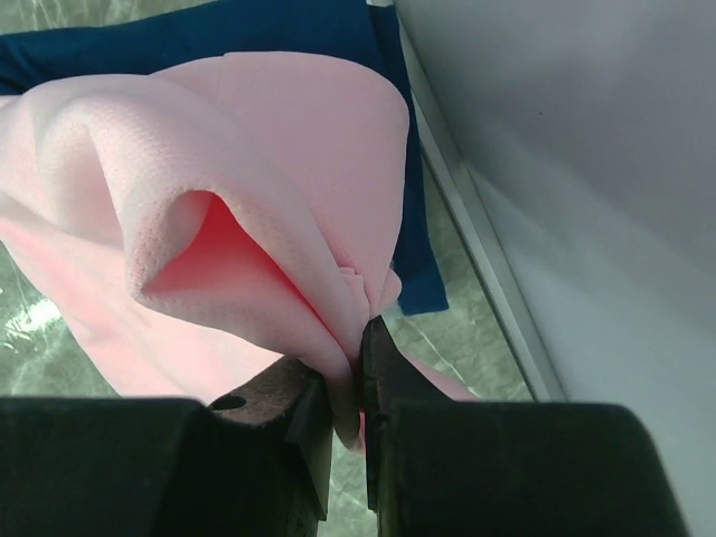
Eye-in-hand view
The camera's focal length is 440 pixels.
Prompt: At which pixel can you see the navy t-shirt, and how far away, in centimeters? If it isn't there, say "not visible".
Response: [280, 28], 24 centimeters

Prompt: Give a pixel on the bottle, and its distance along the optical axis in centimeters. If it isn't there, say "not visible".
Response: not visible

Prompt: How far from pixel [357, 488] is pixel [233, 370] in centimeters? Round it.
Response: about 15 centimeters

